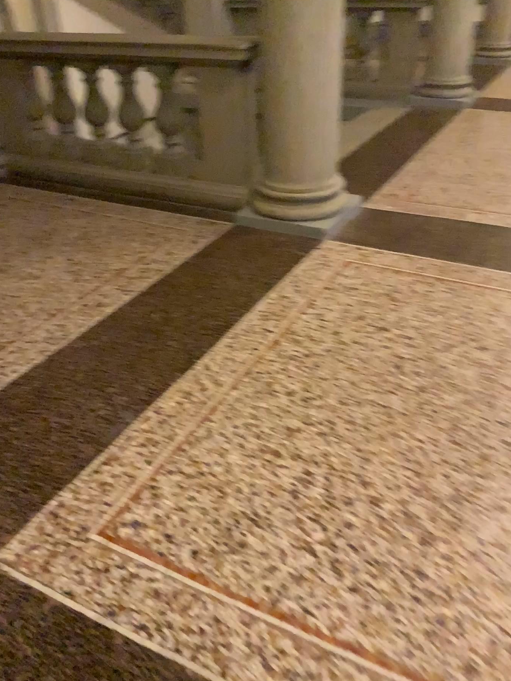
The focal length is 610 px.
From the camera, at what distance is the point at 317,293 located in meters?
2.62

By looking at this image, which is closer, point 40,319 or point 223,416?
point 223,416

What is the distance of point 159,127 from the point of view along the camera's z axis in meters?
3.55

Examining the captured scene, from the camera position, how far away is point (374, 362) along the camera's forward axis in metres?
2.17

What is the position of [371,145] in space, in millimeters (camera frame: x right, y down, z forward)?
(889, -1499, 4647)

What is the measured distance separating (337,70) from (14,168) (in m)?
2.45

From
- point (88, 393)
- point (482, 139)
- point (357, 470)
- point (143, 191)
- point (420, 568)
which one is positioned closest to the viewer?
point (420, 568)

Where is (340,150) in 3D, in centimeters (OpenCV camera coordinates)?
(61, -137, 438)

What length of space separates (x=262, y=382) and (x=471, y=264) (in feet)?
4.31

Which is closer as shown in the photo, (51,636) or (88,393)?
(51,636)

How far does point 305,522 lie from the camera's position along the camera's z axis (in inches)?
61.9

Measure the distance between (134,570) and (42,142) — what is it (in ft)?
11.0

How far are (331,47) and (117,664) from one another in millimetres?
2559

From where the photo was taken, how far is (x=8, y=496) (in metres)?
1.68

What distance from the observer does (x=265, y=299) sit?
8.50 feet

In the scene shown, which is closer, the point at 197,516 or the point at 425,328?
the point at 197,516

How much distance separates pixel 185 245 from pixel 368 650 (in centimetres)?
225

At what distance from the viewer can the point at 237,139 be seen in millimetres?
3268

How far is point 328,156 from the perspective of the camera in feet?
9.84

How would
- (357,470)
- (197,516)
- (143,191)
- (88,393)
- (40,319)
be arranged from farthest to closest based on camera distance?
(143,191), (40,319), (88,393), (357,470), (197,516)

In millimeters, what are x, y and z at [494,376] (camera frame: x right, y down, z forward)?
(814, 122, 2082)

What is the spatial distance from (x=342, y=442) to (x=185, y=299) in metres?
1.08

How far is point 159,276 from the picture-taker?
2829 millimetres
